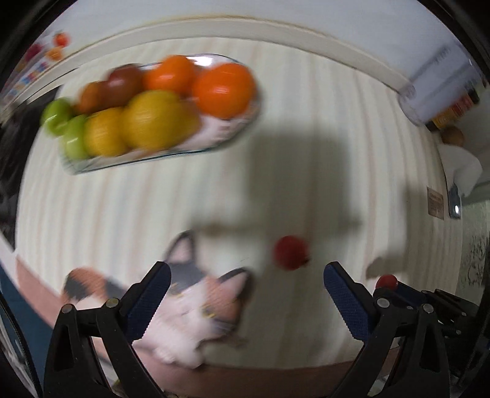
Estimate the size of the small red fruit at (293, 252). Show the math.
True size ~ 3.2 cm
Opposite edges: (273, 254), (308, 251)
Size in the image = sqrt((308 - 273)**2 + (254 - 251)**2) = 35 px
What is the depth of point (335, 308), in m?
0.168
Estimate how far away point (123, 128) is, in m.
0.136
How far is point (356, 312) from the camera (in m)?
0.062
